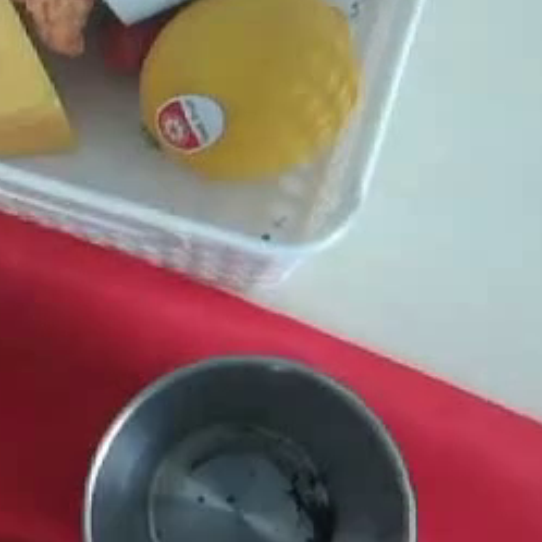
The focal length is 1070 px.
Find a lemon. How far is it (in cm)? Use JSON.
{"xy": [249, 79], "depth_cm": 29.8}
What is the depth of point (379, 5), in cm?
34.1
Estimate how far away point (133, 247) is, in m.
0.318
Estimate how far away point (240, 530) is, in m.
0.326
